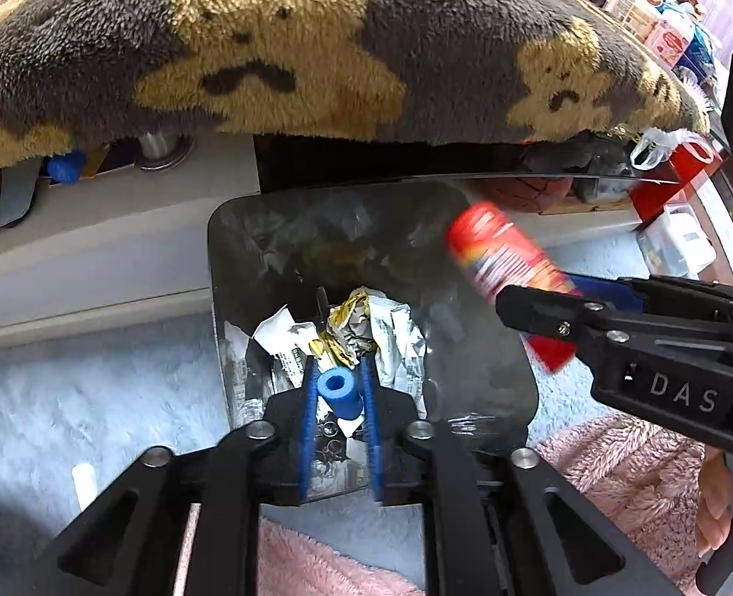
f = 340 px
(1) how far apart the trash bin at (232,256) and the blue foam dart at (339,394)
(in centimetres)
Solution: They're about 13.5cm apart.
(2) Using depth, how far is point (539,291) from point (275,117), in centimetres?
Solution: roughly 14.3cm
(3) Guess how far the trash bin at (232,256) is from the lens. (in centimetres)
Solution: 20.1cm, roughly.
